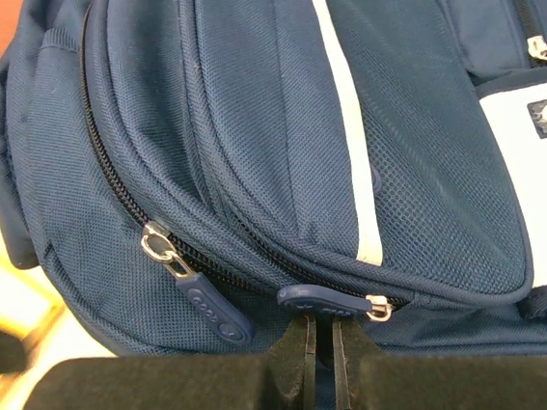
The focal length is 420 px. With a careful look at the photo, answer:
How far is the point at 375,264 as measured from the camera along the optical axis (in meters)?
0.124

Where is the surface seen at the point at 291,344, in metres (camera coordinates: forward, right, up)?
(0.099, 0.005, -0.033)

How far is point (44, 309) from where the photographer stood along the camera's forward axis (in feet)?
1.029

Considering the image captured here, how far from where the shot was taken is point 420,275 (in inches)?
5.06

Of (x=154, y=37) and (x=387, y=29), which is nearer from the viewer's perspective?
(x=154, y=37)

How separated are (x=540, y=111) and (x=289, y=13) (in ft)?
0.427

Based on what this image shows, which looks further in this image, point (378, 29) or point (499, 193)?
point (378, 29)

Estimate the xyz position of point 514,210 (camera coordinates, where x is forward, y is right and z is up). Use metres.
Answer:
(0.155, 0.096, -0.002)

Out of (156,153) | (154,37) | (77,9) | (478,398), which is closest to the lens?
(478,398)

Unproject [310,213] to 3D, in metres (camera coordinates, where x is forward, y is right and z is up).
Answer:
(0.125, 0.011, -0.003)

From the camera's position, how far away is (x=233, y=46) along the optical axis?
14.7cm

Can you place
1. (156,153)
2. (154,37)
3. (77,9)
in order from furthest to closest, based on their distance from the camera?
(77,9)
(154,37)
(156,153)

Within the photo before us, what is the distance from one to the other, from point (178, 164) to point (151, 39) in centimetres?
5.2

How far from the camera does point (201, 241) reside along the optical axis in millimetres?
120

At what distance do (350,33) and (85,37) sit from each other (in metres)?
0.098

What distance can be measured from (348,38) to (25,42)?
0.132m

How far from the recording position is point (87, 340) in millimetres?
309

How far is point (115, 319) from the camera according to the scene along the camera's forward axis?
13.8 cm

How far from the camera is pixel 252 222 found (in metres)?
0.120

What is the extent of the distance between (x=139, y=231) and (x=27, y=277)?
0.247 metres

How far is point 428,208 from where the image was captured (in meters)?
0.139

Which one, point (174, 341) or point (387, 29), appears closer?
point (174, 341)

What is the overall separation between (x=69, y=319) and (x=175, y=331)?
0.717ft
